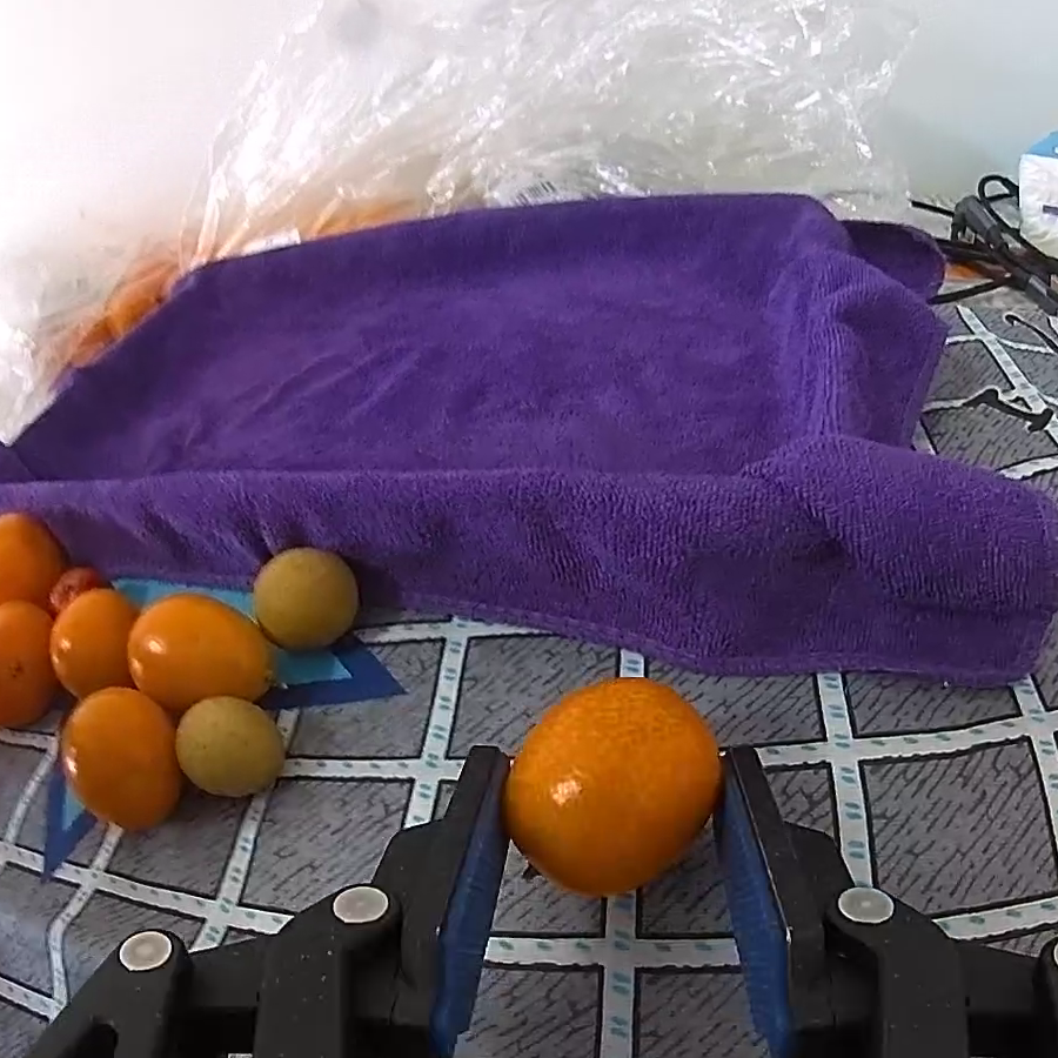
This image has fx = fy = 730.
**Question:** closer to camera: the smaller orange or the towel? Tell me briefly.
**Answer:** It's the smaller orange.

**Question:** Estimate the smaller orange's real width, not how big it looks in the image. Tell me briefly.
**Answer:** Approximately 0.030 m.

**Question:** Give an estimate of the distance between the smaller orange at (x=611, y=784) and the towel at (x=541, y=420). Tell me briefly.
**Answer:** The distance is about 0.151 m.

